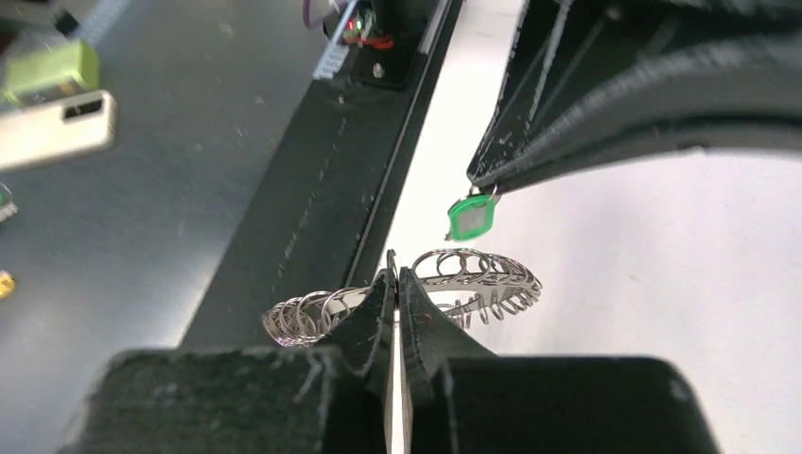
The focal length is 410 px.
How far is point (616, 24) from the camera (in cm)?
11.4
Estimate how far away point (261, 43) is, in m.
0.533
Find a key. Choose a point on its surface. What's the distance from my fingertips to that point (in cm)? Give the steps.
Where the fingertips would meet: at (397, 279), depth ≈ 14.9 cm
Key: at (471, 217), depth ≈ 18.9 cm
Ahead = object depth - fingertip depth = 18.9 - 14.9 = 4.0 cm
Right of the fingertips ≈ 3.4 cm
Down from the fingertips ≈ -2.4 cm
Straight-line distance = √(ahead² + right² + down²) = √(4.0² + 3.4² + (-2.4)²) = 5.8 cm
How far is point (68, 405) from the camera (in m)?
0.369
